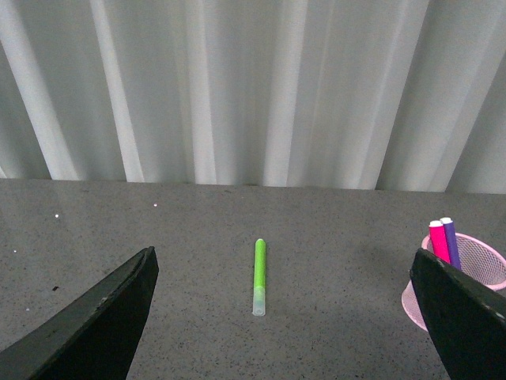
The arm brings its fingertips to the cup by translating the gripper 27 cm right, 20 cm down and 20 cm forward.
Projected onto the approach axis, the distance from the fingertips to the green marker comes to 27 cm.
